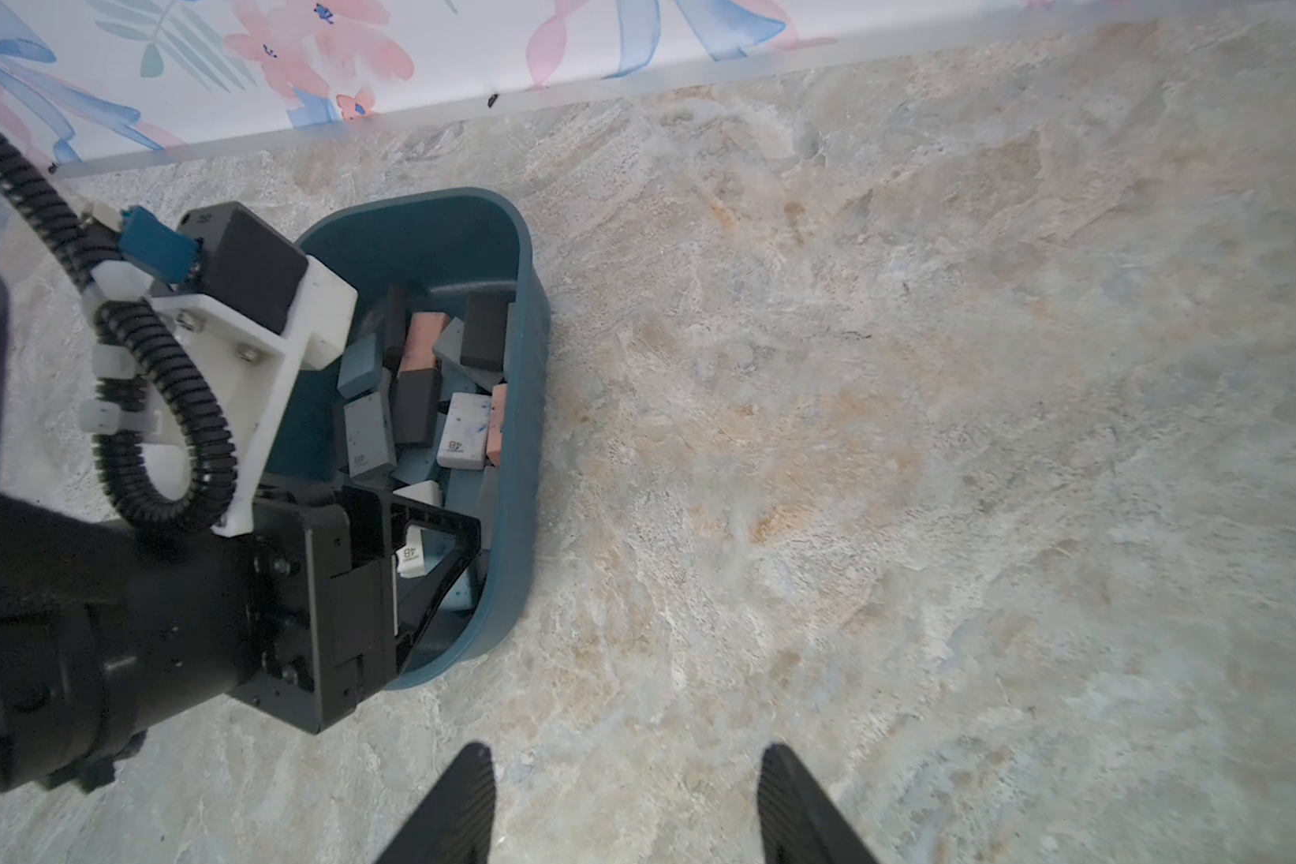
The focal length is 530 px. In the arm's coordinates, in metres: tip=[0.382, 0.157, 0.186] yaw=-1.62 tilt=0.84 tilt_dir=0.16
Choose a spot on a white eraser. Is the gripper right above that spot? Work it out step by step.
White eraser: pixel (461, 450)
Spot straight below the gripper: (713, 717)
Offset right in the image ≈ -0.130 m
Offset up in the image ≈ 0.127 m
Image right, in the arm's axes = (cos(yaw), sin(yaw)) = (cos(-1.62), sin(-1.62)) = (-0.049, -0.999)
Image up, in the arm's axes = (-sin(yaw), cos(yaw)) = (0.999, -0.049)
Move = offset right * image right + offset up * image up = -0.130 * (-0.049, -0.999) + 0.127 * (0.999, -0.049) = (0.133, 0.124) m
Goal = tip + move = (0.382, 0.157) + (0.133, 0.124) = (0.515, 0.281) m
Distance to move = sqrt(0.133^2 + 0.124^2) = 0.182 m
Lined up (within 0.02 m)? 0.182 >= 0.02, so no
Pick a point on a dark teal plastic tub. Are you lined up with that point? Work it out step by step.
Dark teal plastic tub: pixel (451, 240)
Spot straight below the gripper: (713, 717)
Offset right in the image ≈ -0.141 m
Offset up in the image ≈ 0.248 m
Image right, in the arm's axes = (cos(yaw), sin(yaw)) = (cos(-1.62), sin(-1.62)) = (-0.049, -0.999)
Image up, in the arm's axes = (-sin(yaw), cos(yaw)) = (0.999, -0.049)
Move = offset right * image right + offset up * image up = -0.141 * (-0.049, -0.999) + 0.248 * (0.999, -0.049) = (0.255, 0.129) m
Goal = tip + move = (0.382, 0.157) + (0.255, 0.129) = (0.637, 0.286) m
Distance to move = sqrt(0.255^2 + 0.129^2) = 0.286 m
Lined up (within 0.02 m)? 0.286 >= 0.02, so no
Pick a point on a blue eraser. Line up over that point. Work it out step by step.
Blue eraser: pixel (361, 355)
Spot straight below the gripper: (713, 717)
Offset right in the image ≈ -0.206 m
Offset up in the image ≈ 0.191 m
Image right, in the arm's axes = (cos(yaw), sin(yaw)) = (cos(-1.62), sin(-1.62)) = (-0.049, -0.999)
Image up, in the arm's axes = (-sin(yaw), cos(yaw)) = (0.999, -0.049)
Move = offset right * image right + offset up * image up = -0.206 * (-0.049, -0.999) + 0.191 * (0.999, -0.049) = (0.201, 0.196) m
Goal = tip + move = (0.382, 0.157) + (0.201, 0.196) = (0.583, 0.353) m
Distance to move = sqrt(0.201^2 + 0.196^2) = 0.281 m
Already lined up (within 0.02 m)? 0.281 >= 0.02, so no
